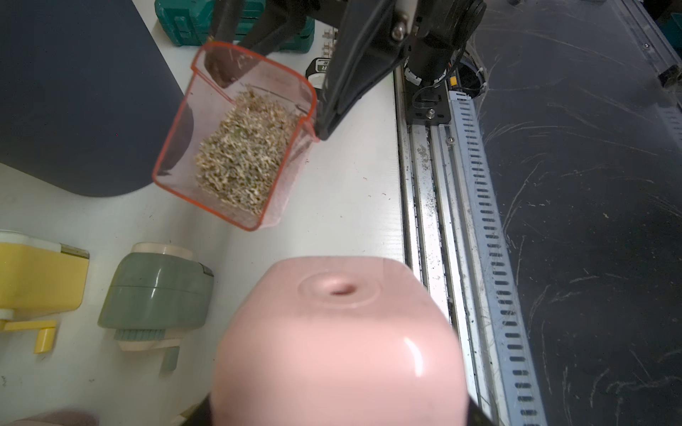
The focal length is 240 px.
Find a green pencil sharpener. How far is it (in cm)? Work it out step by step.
Location: (157, 299)
Edges: (113, 278), (203, 324)
Apparent size = √((203 − 113)² + (324 − 278)²) = 101 px
Physical size ≈ 8.8 cm
Distance = focal length × physical size ÷ apparent size = 240 × 8.8 ÷ 101 = 20.9 cm
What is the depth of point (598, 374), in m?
0.260
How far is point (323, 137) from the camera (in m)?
0.118
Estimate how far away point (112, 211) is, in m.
0.295
